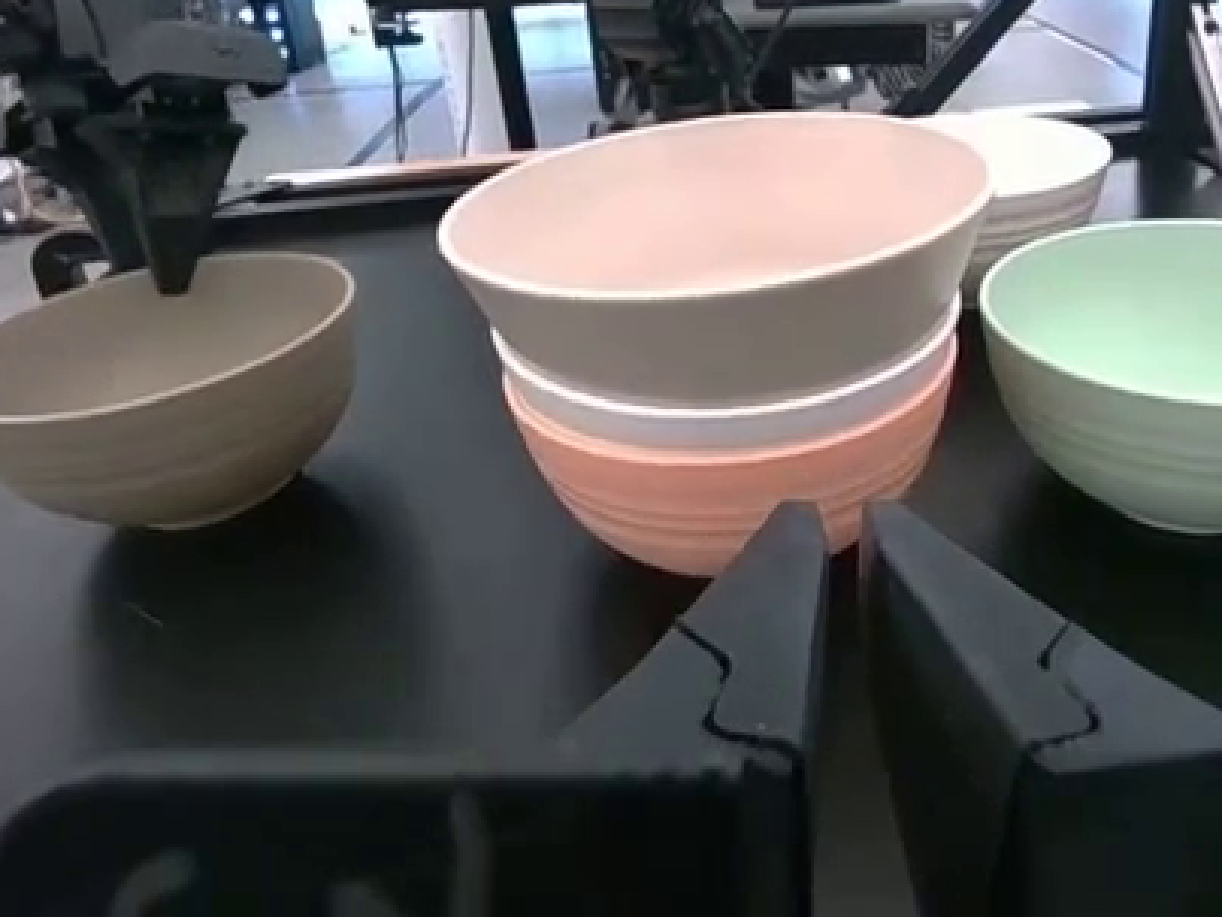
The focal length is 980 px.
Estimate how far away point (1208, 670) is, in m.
0.291
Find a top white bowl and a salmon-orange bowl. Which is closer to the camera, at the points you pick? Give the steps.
Top white bowl: pixel (715, 261), depth ~ 39.0 cm
Salmon-orange bowl: pixel (673, 506), depth ~ 27.8 cm
Compare the depths: 27.8 < 39.0
Answer: salmon-orange bowl
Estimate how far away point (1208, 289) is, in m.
0.392
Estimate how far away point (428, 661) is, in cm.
32.1
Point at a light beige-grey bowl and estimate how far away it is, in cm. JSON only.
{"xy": [143, 404], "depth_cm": 34.8}
